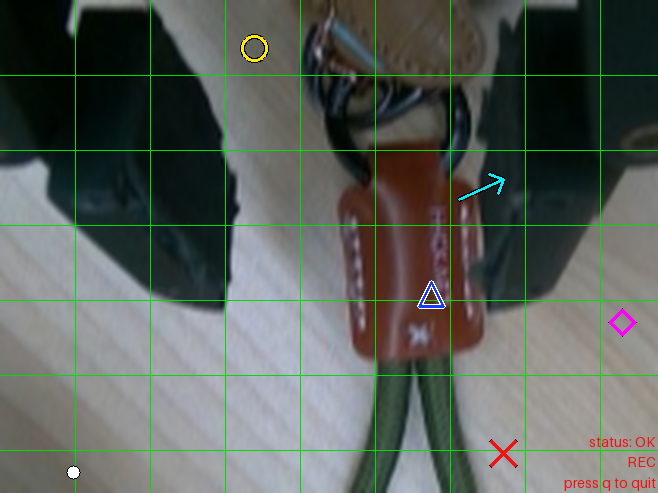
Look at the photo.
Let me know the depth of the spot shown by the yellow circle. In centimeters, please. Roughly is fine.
13

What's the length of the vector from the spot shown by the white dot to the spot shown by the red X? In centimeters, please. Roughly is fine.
9

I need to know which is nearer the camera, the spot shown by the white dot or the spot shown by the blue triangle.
spot shown by the blue triangle

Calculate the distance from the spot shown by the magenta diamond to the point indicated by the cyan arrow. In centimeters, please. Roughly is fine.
7

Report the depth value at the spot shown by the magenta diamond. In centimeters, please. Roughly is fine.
13

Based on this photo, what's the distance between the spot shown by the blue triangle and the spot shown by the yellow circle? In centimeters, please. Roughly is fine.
6

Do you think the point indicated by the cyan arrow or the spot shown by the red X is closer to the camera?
point indicated by the cyan arrow

